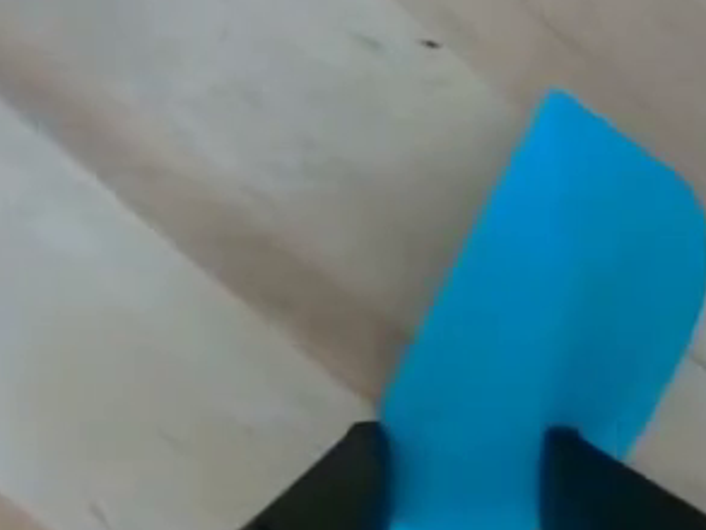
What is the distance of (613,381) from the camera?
0.101m

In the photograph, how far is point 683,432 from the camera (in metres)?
0.107

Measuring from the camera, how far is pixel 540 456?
0.335 feet

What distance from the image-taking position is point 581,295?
101 millimetres

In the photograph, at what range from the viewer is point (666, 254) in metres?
0.101

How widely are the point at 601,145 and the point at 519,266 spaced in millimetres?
19

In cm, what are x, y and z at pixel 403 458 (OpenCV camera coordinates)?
(0.7, 2.6, 10.2)

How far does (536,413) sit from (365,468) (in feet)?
0.088

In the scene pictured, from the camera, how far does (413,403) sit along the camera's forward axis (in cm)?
10.2

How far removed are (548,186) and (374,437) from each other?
0.130 ft

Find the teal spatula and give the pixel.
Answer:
(543, 352)

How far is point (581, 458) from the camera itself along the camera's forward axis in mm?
91

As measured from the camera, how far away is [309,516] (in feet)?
0.247

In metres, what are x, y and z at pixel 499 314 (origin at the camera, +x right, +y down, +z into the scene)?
(0.019, 0.007, 0.102)

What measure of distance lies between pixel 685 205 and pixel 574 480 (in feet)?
0.134
